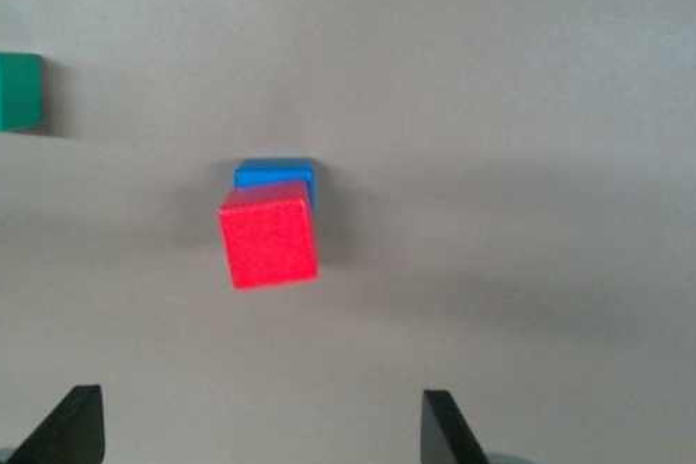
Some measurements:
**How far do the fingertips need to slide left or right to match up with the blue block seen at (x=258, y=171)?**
1.6 centimeters left

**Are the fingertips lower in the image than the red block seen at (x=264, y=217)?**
yes

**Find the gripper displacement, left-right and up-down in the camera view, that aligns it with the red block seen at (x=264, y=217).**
1.0 centimeters left, 3.6 centimeters up

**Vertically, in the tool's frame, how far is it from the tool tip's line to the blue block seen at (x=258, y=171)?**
6.0 centimeters up

